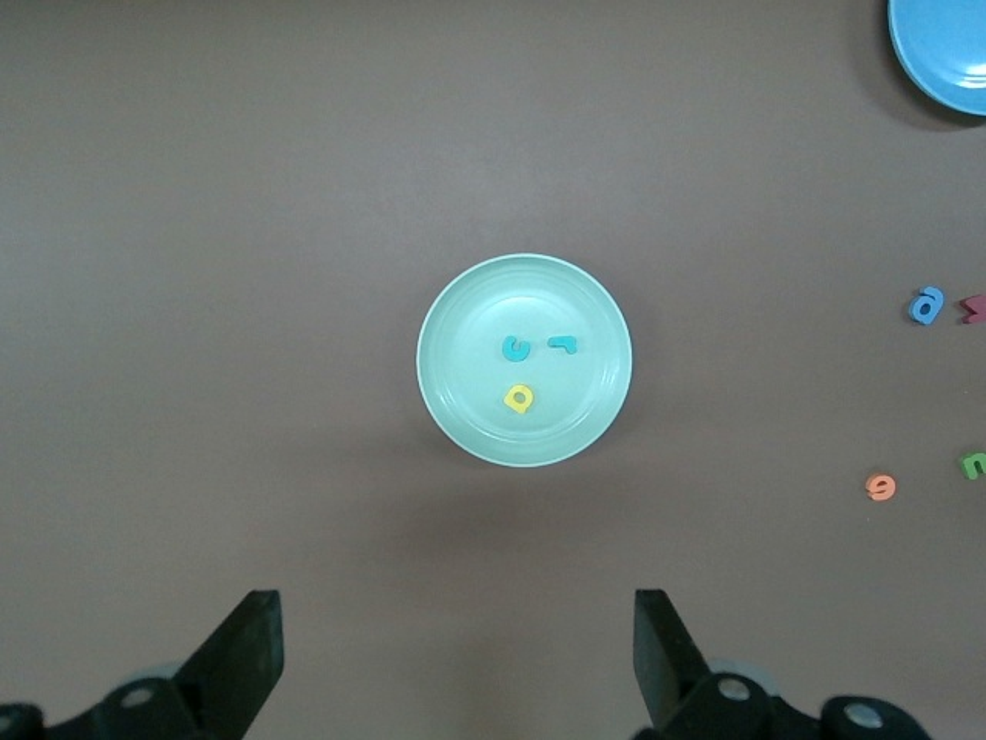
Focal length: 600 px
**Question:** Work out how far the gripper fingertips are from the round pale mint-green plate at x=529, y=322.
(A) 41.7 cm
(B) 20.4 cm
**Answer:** (A) 41.7 cm

